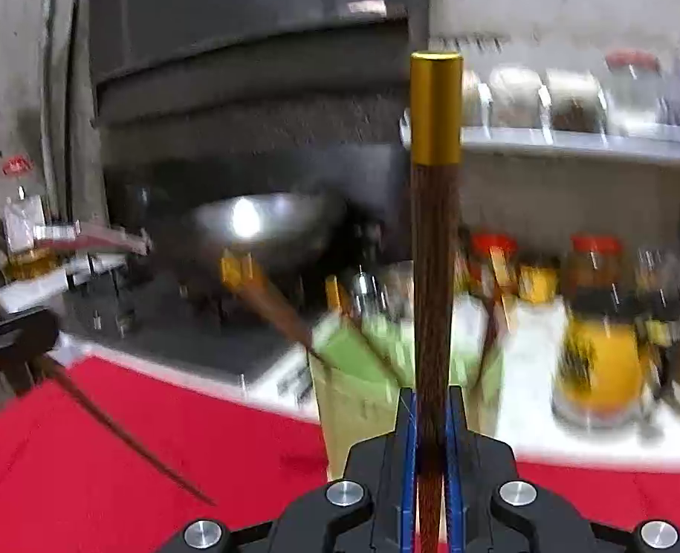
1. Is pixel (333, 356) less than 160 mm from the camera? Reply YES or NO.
NO
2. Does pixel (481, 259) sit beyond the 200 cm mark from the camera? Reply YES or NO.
NO
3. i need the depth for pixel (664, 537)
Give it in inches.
~2.0 in
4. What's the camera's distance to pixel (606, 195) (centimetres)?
~65.2 cm
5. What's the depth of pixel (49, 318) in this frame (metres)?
~0.168 m
